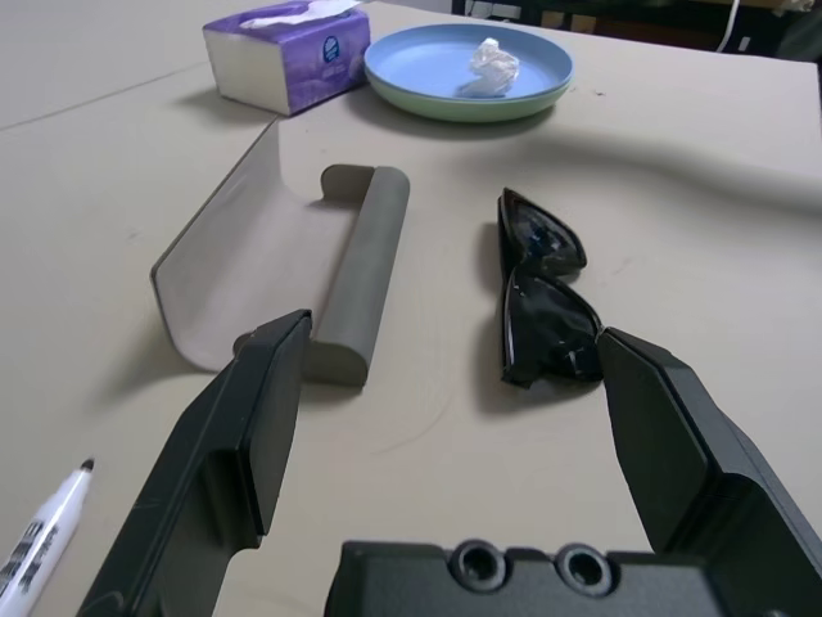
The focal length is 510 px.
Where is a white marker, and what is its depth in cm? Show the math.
Pixel: (45, 539)
Endpoints: (27, 527), (64, 547)
Apparent size = √((64 − 27)² + (547 − 527)²) = 42 px
Actual size ≈ 1.3 cm
Distance = focal length × actual size / apparent size = 510 × 1.3 / 42 = 15.8 cm
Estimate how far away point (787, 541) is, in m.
0.069
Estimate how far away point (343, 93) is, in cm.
47.5
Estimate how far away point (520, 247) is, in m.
0.275
